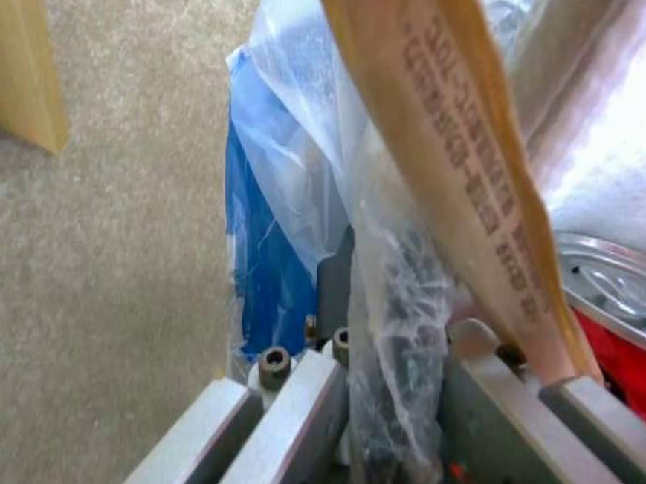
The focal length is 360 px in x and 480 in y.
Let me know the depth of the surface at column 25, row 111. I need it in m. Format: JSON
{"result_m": 0.373}
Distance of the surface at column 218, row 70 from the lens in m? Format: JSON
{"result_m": 0.544}
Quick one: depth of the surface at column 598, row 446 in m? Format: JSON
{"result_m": 0.073}
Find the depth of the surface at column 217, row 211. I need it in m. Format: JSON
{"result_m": 0.481}
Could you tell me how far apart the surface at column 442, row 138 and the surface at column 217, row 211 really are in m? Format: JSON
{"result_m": 0.440}
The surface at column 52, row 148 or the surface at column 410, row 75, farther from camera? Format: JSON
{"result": "surface at column 52, row 148"}
